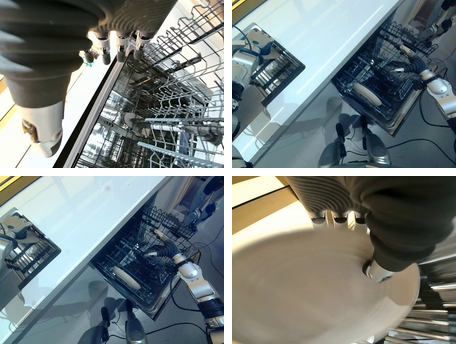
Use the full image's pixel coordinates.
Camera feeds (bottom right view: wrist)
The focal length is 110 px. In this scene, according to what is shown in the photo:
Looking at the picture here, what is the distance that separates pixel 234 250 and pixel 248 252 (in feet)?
0.050

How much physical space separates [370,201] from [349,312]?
12.9 cm

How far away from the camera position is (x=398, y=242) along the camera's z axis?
57 mm

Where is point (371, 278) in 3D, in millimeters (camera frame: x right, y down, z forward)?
(27, 13, 118)

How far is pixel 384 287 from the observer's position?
147mm

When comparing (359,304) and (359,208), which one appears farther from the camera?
(359,304)

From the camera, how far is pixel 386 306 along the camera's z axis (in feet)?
0.479

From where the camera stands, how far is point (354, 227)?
0.401 ft

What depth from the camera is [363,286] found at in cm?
14.6

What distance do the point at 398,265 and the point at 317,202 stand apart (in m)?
0.071

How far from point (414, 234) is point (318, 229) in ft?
0.320

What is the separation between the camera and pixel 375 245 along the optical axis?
0.073 metres

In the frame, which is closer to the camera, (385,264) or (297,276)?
(385,264)

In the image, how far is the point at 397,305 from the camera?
14.1 cm

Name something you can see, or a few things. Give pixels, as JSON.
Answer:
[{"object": "pale plate", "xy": [309, 291]}]

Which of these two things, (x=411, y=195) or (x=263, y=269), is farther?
(x=263, y=269)

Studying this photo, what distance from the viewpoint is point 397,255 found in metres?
0.067

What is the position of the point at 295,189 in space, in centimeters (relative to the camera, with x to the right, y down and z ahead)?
(-3.5, -5.3, 7.6)
